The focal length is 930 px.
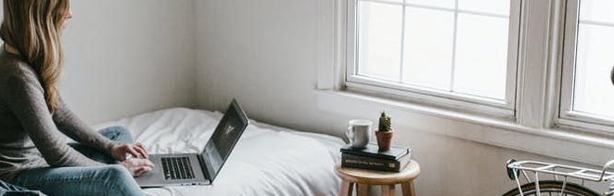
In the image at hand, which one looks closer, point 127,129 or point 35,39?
point 35,39

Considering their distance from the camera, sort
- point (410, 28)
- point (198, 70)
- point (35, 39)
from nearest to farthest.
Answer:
point (35, 39)
point (410, 28)
point (198, 70)

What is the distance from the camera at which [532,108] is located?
124 inches

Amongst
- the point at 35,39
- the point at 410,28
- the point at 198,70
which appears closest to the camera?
the point at 35,39

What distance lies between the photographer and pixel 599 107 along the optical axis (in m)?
3.08

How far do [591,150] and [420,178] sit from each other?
710 millimetres

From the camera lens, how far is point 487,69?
3.33 metres

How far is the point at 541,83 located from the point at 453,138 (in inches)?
16.1

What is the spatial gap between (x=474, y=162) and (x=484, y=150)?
2.6 inches

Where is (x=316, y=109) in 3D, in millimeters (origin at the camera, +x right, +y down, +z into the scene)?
(39, 45, 3786)

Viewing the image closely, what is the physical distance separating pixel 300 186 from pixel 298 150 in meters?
0.18

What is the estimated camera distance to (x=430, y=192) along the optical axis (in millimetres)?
3503

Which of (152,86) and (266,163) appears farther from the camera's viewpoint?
(152,86)

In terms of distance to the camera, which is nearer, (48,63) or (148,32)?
(48,63)

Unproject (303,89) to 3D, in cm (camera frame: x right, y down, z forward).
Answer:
(-1, -3, 382)

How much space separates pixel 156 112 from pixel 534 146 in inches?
64.1

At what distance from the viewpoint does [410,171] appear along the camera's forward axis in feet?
10.4

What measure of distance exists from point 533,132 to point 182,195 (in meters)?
1.17

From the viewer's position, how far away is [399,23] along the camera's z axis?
353 cm

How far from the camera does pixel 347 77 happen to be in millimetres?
3729

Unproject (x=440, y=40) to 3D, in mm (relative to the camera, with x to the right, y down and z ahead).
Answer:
(479, -207, 3426)

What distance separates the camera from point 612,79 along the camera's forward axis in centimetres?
272

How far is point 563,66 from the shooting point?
3079mm
